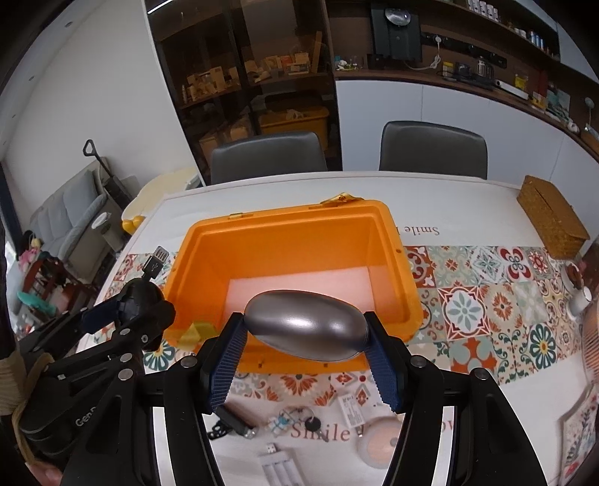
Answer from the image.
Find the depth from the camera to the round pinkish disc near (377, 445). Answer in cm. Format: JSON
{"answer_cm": 19.9}
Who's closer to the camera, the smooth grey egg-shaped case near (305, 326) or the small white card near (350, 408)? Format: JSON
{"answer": "smooth grey egg-shaped case"}
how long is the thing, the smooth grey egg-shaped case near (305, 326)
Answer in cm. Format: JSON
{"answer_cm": 5.5}
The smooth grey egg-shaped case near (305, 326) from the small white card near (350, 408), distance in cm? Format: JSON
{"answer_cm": 22.2}
